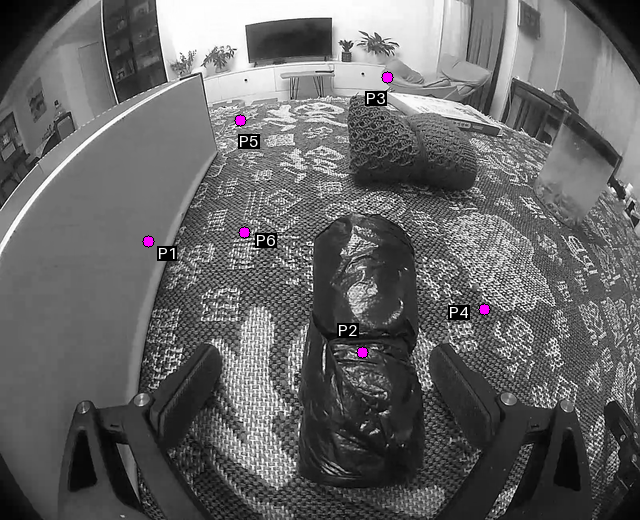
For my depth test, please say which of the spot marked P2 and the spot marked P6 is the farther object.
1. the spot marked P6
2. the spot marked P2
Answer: 1
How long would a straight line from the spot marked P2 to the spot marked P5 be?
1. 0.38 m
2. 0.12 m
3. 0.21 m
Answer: 1
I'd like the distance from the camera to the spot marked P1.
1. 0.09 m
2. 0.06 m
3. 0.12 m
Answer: 3
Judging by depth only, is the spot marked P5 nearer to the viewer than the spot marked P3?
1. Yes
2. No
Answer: 1
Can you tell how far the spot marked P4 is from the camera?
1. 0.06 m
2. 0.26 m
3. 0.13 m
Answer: 3
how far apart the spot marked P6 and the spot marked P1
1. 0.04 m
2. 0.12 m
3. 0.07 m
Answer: 3
